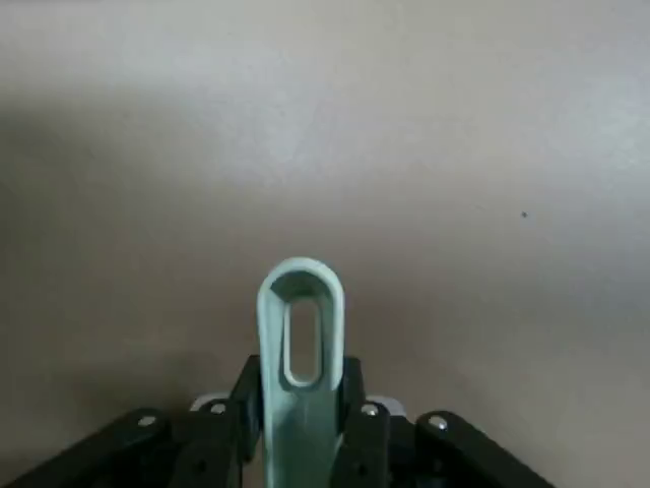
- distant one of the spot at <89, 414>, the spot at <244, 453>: The spot at <89, 414>
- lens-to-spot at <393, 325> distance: 25.4 centimetres
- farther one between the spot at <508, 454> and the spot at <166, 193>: The spot at <166, 193>
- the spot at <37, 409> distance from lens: 26.5 centimetres
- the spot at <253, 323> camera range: 26.0 centimetres
